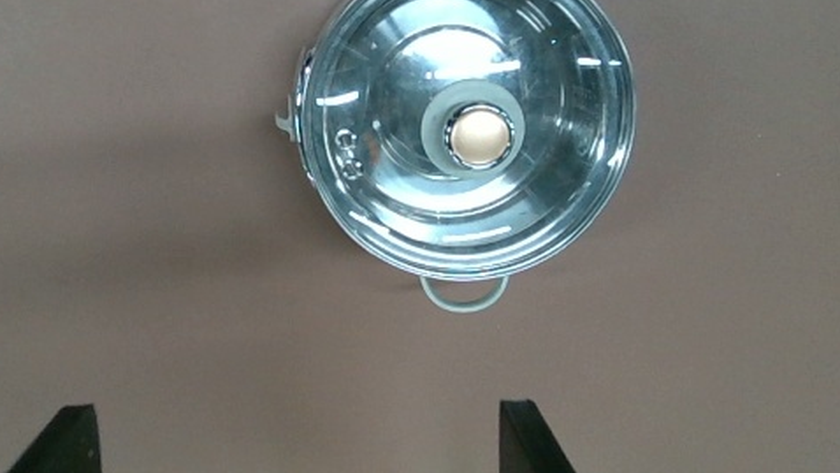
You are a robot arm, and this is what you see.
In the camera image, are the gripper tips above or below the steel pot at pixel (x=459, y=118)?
Below.
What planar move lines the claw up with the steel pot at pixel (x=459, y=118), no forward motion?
0.089 m right and 0.058 m up.
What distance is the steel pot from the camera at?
0.448 m.
